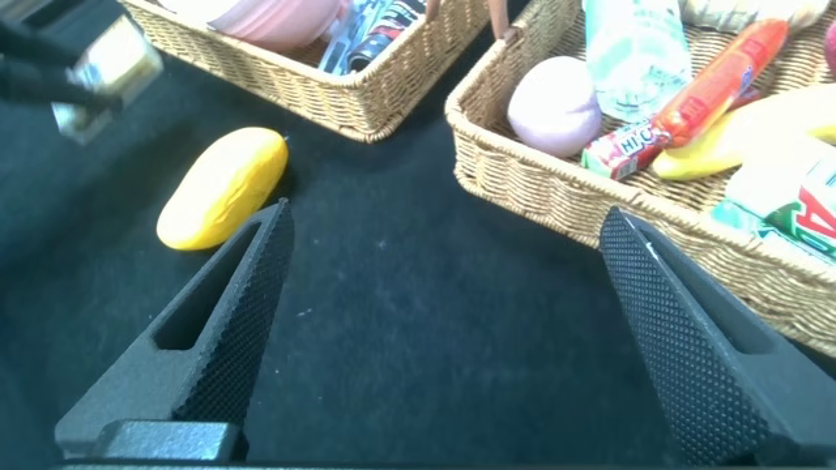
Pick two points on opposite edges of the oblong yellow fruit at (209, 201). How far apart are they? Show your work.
Actual size ~ 11.9 cm
Endpoints: (166, 245), (277, 134)
Apparent size = sqrt((277 - 166)**2 + (245 - 134)**2) = 157 px
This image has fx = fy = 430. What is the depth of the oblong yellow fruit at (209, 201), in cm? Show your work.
Depth = focal length * actual size / apparent size = 430 * 11.9 / 157 = 32.6 cm
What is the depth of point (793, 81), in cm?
31.5
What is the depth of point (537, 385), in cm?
24.4
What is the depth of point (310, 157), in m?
0.371
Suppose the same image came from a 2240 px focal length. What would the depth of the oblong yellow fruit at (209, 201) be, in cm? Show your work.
Depth = focal length * actual size / apparent size = 2240 * 11.9 / 157 = 169.8 cm
